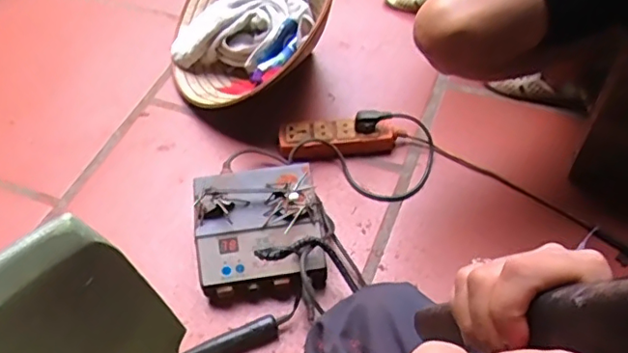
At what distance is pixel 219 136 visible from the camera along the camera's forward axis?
3.240 ft

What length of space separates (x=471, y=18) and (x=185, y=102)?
0.55m

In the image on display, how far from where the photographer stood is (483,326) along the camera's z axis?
271 millimetres

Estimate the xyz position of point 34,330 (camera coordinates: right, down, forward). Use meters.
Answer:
(-0.158, 0.087, 0.326)

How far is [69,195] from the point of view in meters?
0.93

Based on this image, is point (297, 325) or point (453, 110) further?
point (453, 110)

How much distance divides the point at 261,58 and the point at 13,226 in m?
0.49

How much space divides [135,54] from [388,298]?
771 millimetres

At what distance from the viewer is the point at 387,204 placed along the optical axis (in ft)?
2.92

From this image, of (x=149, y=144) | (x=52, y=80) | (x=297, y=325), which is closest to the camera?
(x=297, y=325)

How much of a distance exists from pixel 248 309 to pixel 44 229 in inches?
19.84

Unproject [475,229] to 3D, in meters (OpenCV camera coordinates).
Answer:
(0.240, 0.078, 0.855)

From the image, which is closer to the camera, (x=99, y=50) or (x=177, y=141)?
(x=177, y=141)

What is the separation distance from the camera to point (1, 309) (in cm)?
30.3

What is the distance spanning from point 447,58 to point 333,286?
350 mm

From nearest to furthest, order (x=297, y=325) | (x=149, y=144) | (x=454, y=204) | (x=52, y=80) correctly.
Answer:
(x=297, y=325) < (x=454, y=204) < (x=149, y=144) < (x=52, y=80)

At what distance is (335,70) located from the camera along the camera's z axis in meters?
1.06

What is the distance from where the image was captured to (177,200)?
91.1cm

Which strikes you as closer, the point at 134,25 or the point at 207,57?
the point at 207,57

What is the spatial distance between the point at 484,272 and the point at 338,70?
82.3cm

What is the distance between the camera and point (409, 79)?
1.04 meters

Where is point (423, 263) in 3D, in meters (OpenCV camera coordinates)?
(0.157, 0.125, 0.825)

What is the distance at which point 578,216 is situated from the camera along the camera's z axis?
0.85 m
